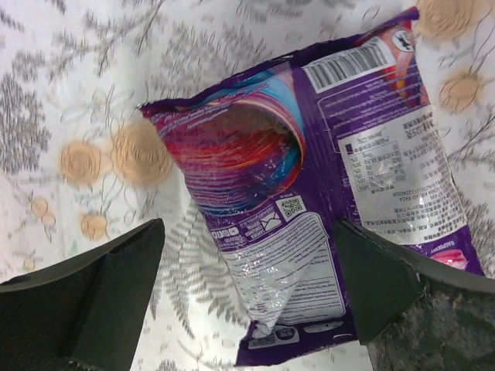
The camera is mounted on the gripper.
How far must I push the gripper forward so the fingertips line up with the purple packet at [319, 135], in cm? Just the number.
1.9
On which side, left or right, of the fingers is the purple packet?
right
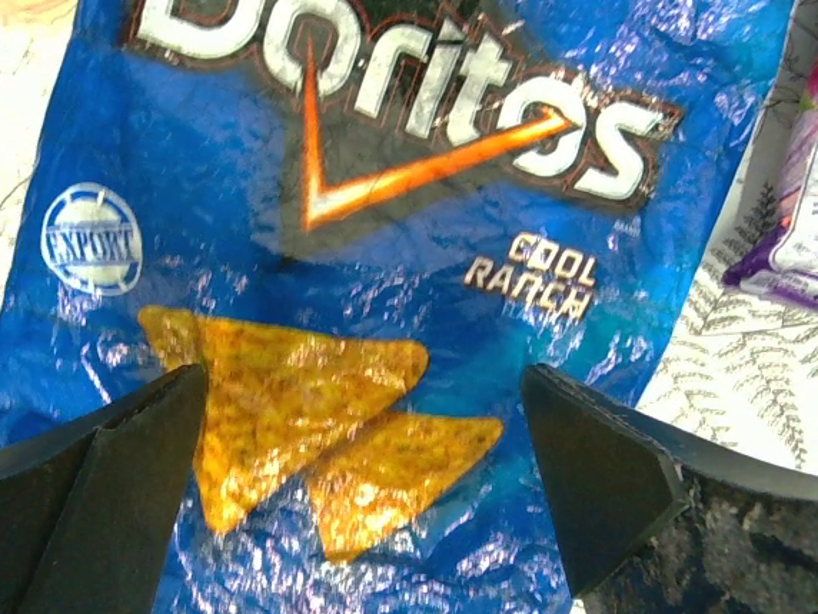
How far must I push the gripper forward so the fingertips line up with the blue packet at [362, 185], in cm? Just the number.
2.8
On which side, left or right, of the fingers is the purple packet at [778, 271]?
right
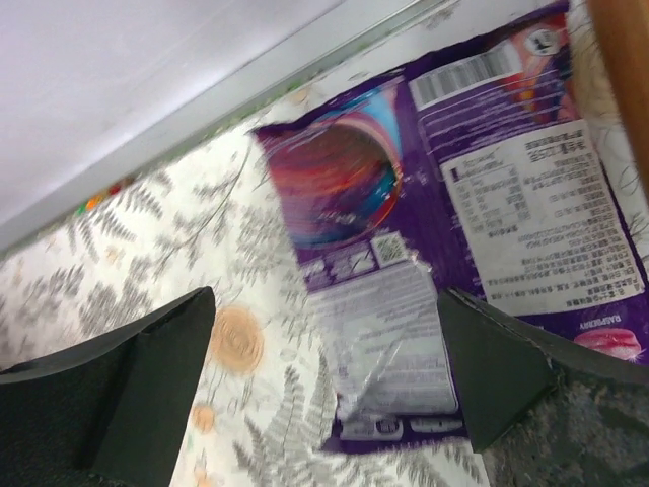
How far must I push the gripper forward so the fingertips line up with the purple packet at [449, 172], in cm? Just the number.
3.0
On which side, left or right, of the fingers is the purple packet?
right
